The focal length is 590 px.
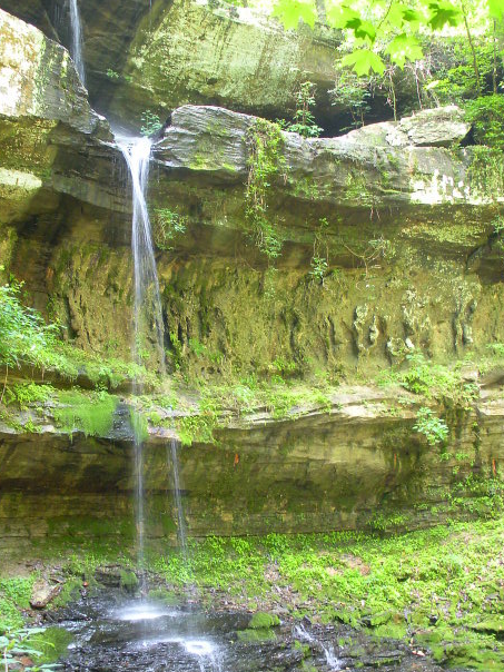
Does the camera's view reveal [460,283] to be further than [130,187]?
Yes

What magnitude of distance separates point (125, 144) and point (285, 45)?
4918mm

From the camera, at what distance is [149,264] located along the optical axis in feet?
32.8

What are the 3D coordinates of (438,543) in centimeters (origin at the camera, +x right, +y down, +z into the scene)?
(323, 358, 1039)

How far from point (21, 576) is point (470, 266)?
975 cm

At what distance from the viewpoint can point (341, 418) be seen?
1001 centimetres

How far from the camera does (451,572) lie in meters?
9.53

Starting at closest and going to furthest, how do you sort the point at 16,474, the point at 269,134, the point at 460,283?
the point at 16,474, the point at 269,134, the point at 460,283

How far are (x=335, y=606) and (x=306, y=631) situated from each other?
93cm

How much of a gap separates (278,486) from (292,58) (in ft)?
28.8

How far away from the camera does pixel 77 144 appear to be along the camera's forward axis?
834 centimetres

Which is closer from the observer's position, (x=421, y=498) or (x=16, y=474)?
(x=16, y=474)

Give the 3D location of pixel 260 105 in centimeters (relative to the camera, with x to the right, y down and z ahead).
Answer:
(19, -499, 1271)

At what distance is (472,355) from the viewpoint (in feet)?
38.7

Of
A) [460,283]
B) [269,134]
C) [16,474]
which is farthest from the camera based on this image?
[460,283]

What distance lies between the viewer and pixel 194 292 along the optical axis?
1076 cm

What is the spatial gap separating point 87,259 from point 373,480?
247 inches

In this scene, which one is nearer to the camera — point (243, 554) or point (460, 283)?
point (243, 554)

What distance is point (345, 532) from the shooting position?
10.7 m

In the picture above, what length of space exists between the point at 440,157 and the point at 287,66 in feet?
13.0

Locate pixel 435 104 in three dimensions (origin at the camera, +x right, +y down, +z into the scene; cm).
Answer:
(402, -509, 1291)

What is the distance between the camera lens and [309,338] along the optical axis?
37.3 ft

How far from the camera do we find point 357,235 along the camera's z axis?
11.3 m
